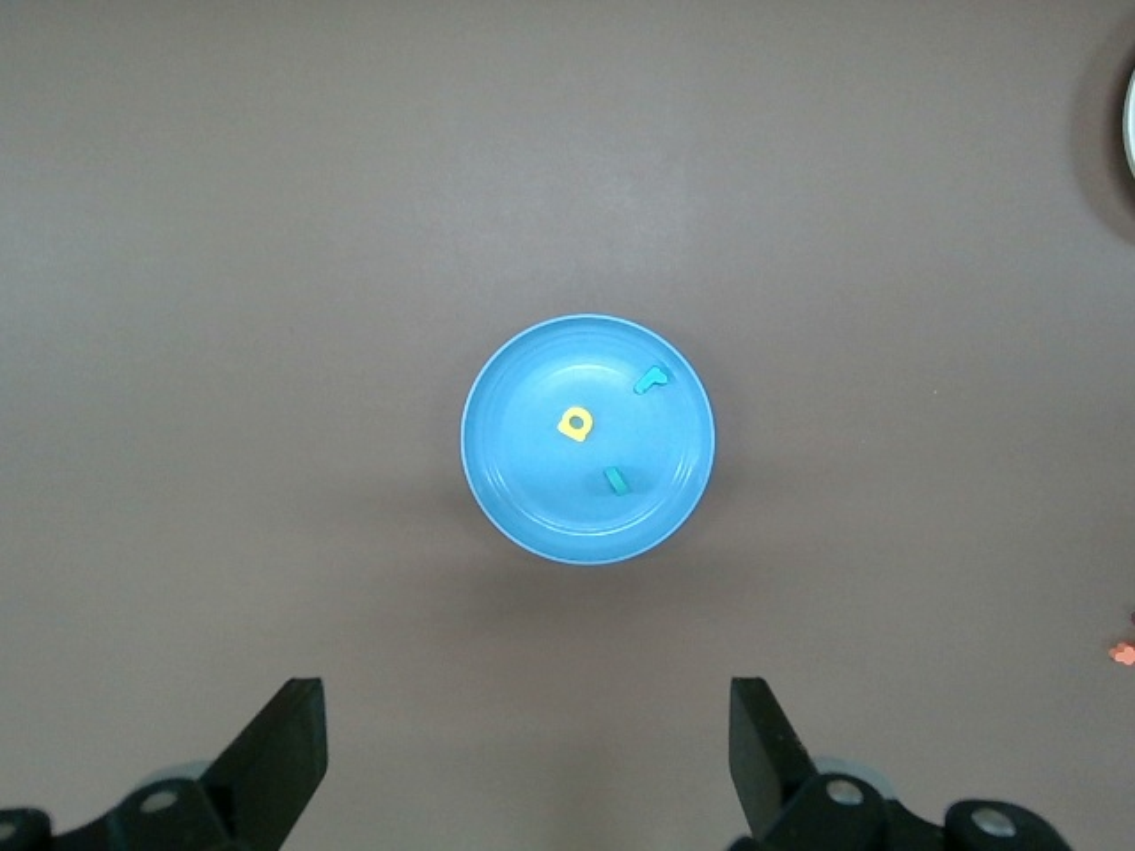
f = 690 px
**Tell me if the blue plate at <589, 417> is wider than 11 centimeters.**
yes

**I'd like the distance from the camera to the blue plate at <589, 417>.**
around 0.549 meters

